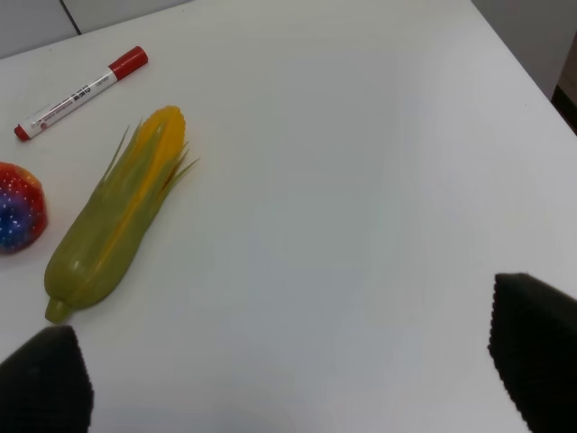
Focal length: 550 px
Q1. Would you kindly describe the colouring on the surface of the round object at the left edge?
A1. It is mottled in red and blue with small pale specks.

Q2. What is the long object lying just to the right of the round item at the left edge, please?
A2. A corn cob in its green husk

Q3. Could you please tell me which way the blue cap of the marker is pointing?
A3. The marker's cap is red, pointing right.

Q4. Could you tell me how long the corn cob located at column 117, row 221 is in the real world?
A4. 20.3cm

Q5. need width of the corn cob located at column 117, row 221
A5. 5.0cm

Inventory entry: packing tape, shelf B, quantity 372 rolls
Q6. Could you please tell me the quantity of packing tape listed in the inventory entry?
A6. The entry lists 372 rolls of packing tape.

